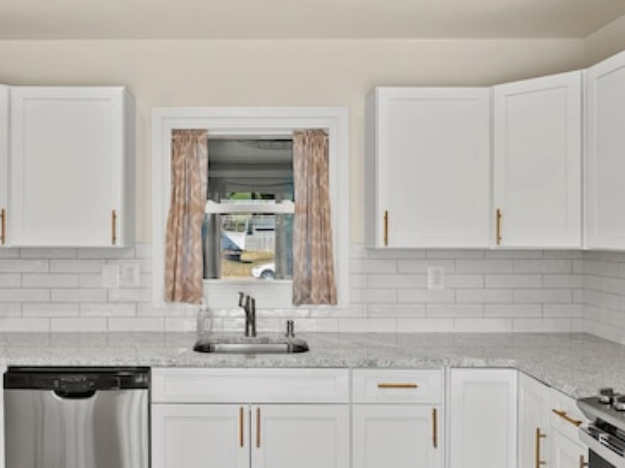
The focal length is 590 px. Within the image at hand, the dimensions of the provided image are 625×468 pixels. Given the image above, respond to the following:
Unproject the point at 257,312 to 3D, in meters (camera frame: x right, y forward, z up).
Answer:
(-0.31, 3.31, -0.44)

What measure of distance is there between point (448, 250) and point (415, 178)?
0.53 metres

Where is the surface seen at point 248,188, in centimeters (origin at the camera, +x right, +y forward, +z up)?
(-37, 339, 26)

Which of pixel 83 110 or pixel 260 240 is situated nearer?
pixel 83 110

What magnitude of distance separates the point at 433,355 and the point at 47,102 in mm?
2234

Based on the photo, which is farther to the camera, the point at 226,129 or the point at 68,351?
the point at 226,129

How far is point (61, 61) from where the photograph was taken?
3165 mm

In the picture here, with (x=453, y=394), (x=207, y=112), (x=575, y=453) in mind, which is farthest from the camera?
(x=207, y=112)

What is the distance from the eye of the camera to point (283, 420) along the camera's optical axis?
8.80 ft

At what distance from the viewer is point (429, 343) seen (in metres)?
3.07

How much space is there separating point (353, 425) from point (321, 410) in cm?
16

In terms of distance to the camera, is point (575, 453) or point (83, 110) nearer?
point (575, 453)

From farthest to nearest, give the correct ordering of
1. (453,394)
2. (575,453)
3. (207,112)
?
(207,112)
(453,394)
(575,453)

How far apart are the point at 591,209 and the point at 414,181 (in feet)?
2.57

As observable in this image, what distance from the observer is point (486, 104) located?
10.0 feet

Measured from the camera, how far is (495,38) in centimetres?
339

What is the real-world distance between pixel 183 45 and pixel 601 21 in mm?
2157

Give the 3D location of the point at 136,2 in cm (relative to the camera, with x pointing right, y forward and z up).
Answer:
(-81, 266, 107)

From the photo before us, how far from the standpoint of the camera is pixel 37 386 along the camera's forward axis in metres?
2.53

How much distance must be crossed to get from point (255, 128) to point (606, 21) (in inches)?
73.0

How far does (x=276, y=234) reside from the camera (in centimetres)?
341

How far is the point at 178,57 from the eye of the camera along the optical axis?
3.23m

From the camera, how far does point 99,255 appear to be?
3.19 m
